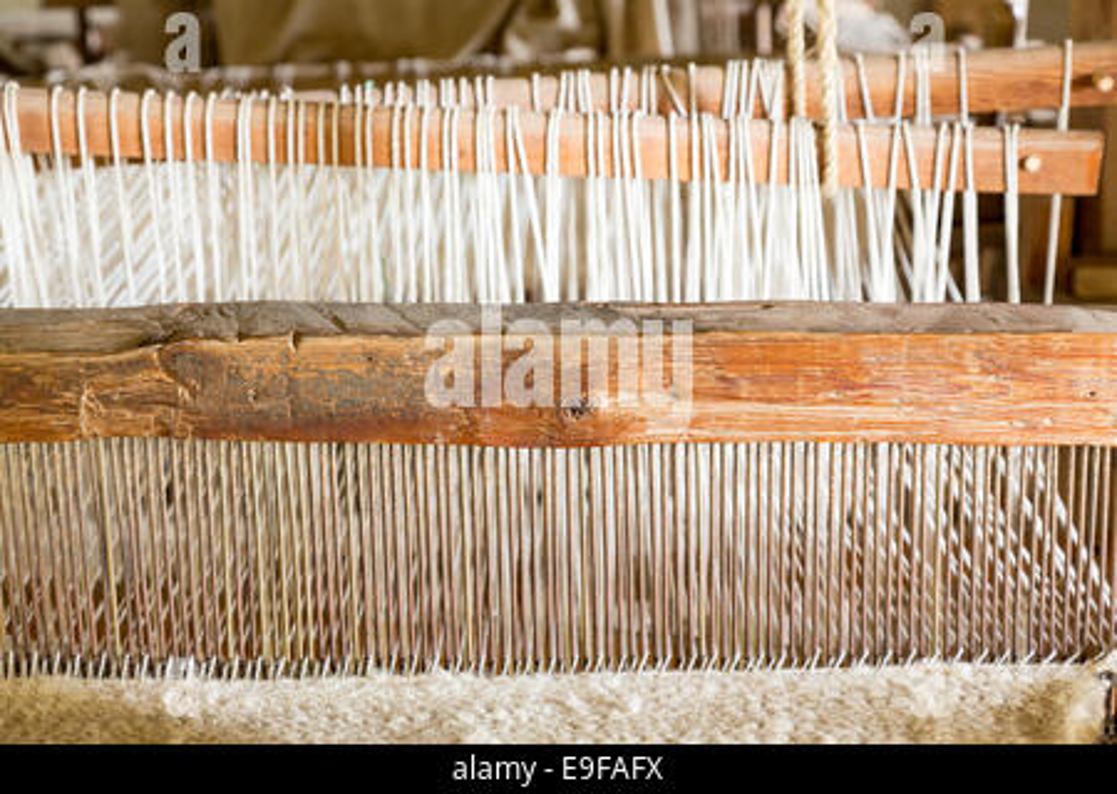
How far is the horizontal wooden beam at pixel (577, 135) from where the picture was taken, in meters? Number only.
0.93

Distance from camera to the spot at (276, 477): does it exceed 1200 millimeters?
No.

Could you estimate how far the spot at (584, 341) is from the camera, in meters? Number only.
0.83

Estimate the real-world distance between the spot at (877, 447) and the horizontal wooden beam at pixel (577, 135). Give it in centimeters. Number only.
24

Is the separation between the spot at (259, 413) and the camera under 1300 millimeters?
Yes.

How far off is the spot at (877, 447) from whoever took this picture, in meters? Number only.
0.87

